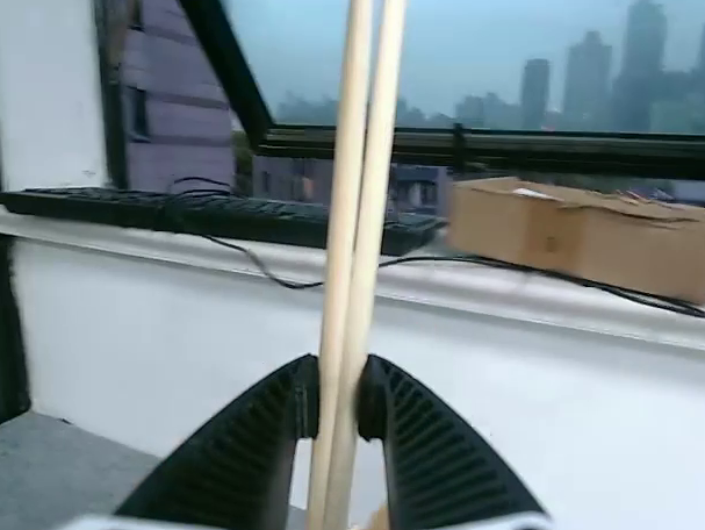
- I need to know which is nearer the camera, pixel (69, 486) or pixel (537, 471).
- Pixel (537, 471)
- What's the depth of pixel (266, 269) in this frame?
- 17.3 inches
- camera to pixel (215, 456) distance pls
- 3.6 inches
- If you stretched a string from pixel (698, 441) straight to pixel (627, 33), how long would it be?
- 20.6 inches
